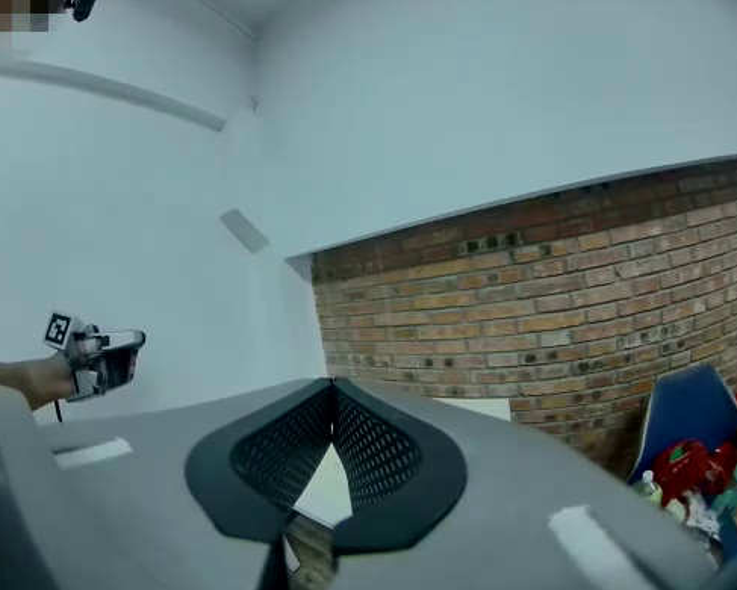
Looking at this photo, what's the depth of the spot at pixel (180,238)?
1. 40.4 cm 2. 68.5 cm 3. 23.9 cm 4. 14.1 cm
2
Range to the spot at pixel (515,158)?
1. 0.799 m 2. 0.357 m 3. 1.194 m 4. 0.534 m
4
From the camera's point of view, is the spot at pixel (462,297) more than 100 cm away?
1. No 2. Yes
1
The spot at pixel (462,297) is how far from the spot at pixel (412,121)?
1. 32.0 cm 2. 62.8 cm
2
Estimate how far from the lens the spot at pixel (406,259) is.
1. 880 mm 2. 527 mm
1
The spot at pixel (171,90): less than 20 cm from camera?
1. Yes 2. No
2
